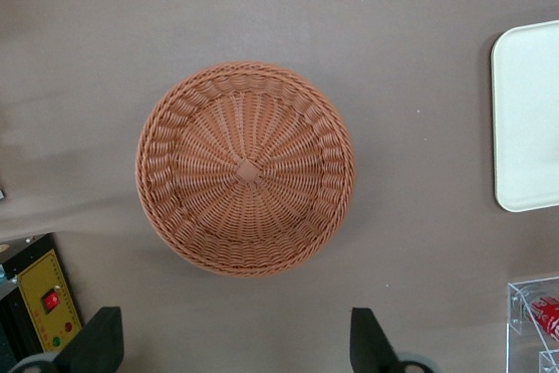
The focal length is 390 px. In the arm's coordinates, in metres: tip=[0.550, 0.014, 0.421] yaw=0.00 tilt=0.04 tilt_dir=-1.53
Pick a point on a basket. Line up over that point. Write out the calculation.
Basket: pixel (247, 168)
Where the gripper would land: (258, 167)
Error right in the image ≈ -0.015 m
Error up in the image ≈ -0.001 m
Image right, in the arm's axes = (cos(yaw), sin(yaw)) = (cos(0.00), sin(0.00)) = (1.000, 0.000)
Image up, in the arm's axes = (-sin(yaw), cos(yaw)) = (0.000, 1.000)
Move = error right × image right + error up × image up = -0.015 × (1.000, 0.000) + (-0.001) × (0.000, 1.000) = (-0.015, -0.001) m
Goal = tip + move = (0.550, 0.014) + (-0.015, -0.001) = (0.535, 0.013) m
Length of the move = √((-0.015)² + (-0.001)²) = 0.015 m
Already lined up (within 0.02 m)? 0.015 < 0.02, so yes
